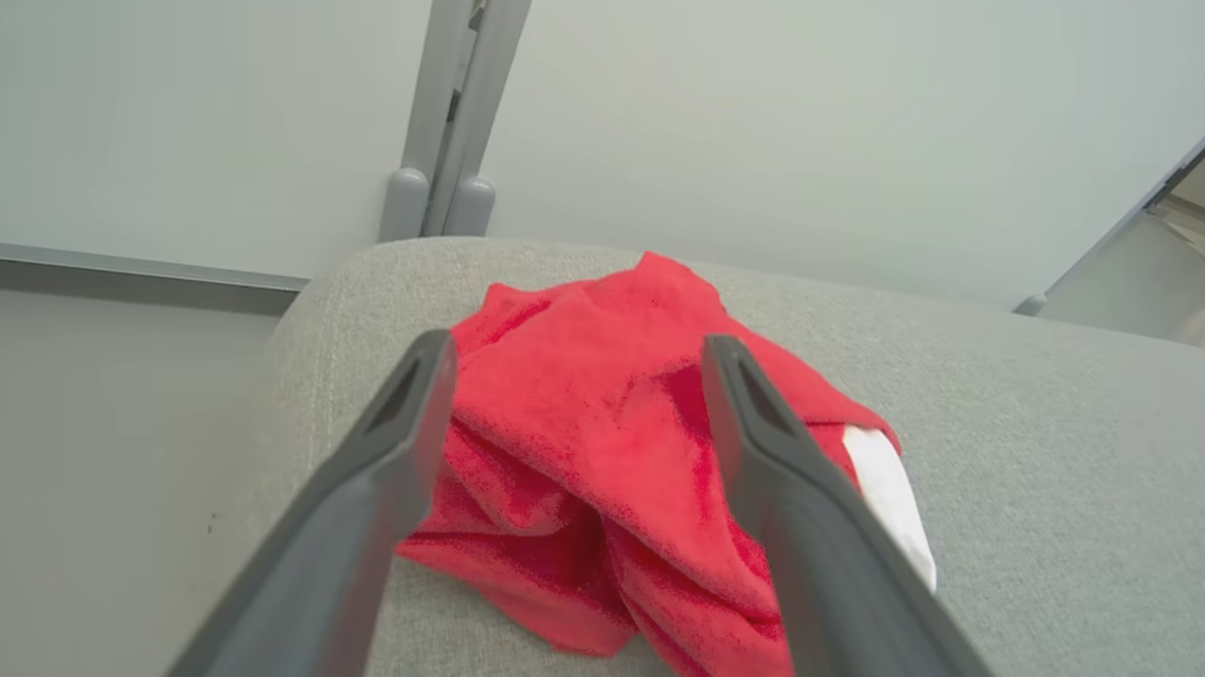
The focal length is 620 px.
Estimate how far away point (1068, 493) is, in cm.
35.4
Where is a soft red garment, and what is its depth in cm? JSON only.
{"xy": [609, 366], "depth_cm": 17.7}
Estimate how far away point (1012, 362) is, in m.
0.472
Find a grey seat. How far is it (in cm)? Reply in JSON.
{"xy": [1141, 498], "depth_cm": 38.1}
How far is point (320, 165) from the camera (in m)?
0.606
